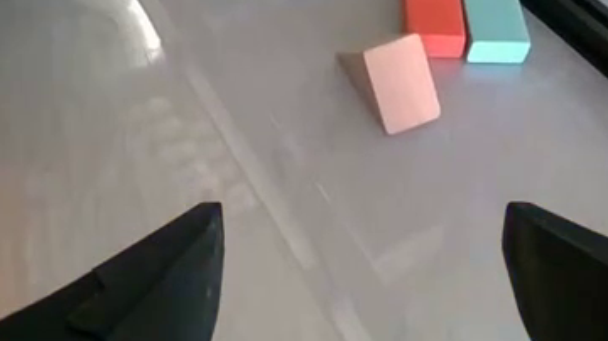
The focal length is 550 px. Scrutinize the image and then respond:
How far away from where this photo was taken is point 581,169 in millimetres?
244

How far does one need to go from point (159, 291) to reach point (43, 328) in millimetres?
16

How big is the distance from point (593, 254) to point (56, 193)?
228 millimetres

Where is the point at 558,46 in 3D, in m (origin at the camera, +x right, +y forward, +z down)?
(0.134, 0.285, -0.066)

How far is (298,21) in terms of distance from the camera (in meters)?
0.303

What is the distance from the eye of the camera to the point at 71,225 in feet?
0.784

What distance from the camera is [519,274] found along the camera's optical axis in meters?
0.099

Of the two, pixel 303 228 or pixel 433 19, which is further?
pixel 433 19

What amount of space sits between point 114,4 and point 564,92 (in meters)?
0.253

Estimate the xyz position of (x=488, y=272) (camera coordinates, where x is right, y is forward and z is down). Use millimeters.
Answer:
(74, 220, 40)

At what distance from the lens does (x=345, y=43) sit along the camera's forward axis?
29.2cm

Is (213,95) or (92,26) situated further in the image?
(92,26)

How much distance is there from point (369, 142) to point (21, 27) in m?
0.211

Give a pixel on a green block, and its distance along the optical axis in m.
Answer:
(494,12), 0.279 m

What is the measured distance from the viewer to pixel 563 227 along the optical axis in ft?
0.299

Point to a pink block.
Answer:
[404,86]

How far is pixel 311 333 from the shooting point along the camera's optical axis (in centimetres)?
21.0

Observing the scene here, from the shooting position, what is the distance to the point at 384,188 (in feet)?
0.798

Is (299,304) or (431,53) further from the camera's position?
(431,53)

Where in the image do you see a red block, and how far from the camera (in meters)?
[431,7], 0.282 meters
